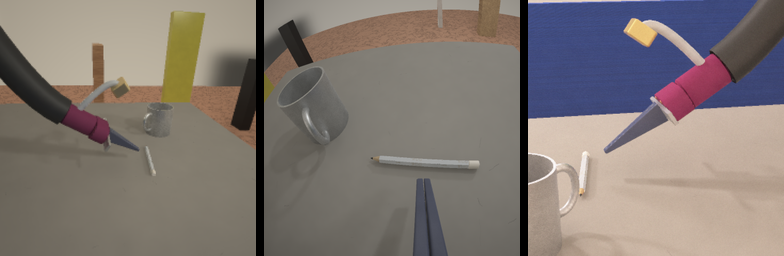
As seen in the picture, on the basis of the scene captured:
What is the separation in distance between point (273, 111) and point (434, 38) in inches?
96.45

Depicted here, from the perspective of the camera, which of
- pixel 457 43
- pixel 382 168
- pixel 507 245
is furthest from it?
pixel 457 43

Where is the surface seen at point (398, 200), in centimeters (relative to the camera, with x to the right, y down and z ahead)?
(0.6, 8.8, 18.0)

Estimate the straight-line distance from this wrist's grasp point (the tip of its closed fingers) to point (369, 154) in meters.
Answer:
0.098

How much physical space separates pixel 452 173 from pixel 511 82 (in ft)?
0.769

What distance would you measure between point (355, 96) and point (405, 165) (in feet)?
0.589

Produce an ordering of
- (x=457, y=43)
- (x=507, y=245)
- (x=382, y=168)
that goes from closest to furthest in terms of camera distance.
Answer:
(x=507, y=245) < (x=382, y=168) < (x=457, y=43)

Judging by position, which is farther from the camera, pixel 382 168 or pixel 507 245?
pixel 382 168

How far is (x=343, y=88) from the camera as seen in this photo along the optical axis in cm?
33.8

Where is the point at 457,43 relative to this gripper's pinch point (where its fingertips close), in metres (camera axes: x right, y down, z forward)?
(0.140, -0.283, 0.214)

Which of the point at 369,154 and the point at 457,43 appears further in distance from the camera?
the point at 457,43

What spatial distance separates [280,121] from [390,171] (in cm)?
31.0

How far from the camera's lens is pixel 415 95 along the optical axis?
0.907 feet

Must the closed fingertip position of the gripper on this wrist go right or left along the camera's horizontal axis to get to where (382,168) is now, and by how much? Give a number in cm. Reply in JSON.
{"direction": "left", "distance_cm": 4.4}

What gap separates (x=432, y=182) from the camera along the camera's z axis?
0.183 meters

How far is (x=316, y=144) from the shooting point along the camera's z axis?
0.857 ft

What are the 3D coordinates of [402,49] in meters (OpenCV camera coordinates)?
(0.025, -0.210, 0.392)

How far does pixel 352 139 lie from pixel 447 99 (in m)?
0.170

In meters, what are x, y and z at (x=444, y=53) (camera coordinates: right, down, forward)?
(0.123, -0.184, 0.347)

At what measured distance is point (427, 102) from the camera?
26.0 centimetres

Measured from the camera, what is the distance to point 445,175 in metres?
0.184

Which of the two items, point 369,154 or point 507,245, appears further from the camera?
point 369,154

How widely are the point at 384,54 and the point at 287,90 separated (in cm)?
26.2

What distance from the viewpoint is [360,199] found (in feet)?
0.623

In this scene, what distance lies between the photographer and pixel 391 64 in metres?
0.353

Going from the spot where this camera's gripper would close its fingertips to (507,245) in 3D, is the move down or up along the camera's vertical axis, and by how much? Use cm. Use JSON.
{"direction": "down", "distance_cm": 8.3}

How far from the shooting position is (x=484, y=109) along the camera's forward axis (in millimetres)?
228
